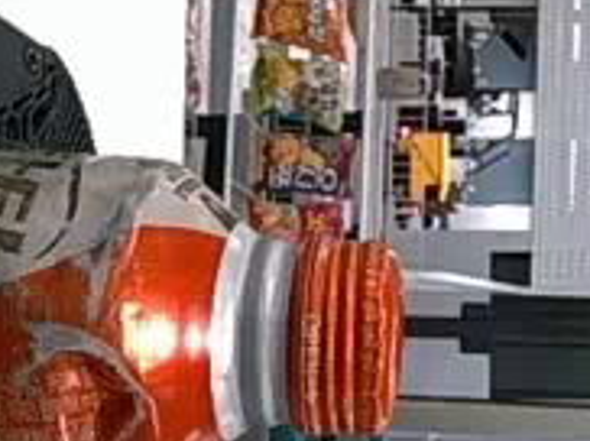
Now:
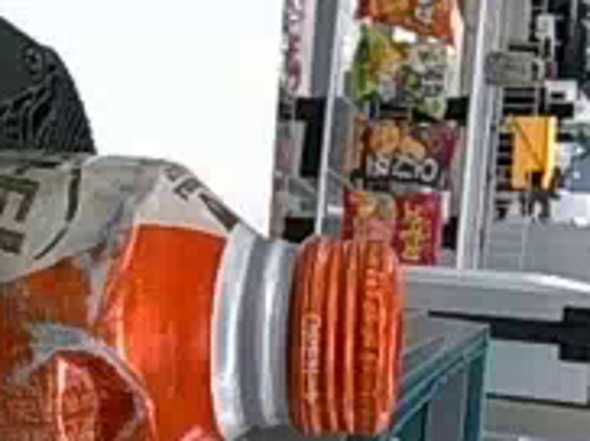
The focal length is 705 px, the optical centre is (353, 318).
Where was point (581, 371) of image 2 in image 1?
[481, 362]
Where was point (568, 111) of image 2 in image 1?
[460, 128]
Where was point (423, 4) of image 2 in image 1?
[315, 24]
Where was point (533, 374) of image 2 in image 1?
[437, 369]
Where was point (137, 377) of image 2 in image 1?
moved
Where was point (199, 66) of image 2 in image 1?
[112, 78]
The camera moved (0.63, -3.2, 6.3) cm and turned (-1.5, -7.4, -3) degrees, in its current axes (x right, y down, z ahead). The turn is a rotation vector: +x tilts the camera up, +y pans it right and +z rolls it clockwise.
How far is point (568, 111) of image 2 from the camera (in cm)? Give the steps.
Same point in image 1: (460, 128)
Lens distortion: small
Without the rotation = (460, 128) rotated by (1.5, 7.4, 3) degrees = (568, 111)
Parallax in x = 568 - 568 = 0 px, too small to triangulate
Depth ≈ 794.9 cm
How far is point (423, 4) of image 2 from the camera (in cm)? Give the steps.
Same point in image 1: (315, 24)
Lens distortion: small
Without the rotation = (315, 24) rotated by (1.5, 7.4, 3) degrees = (422, 2)
Parallax in y = 2 - 4 = -2 px, too small to triangulate
Depth ≈ 148.2 cm
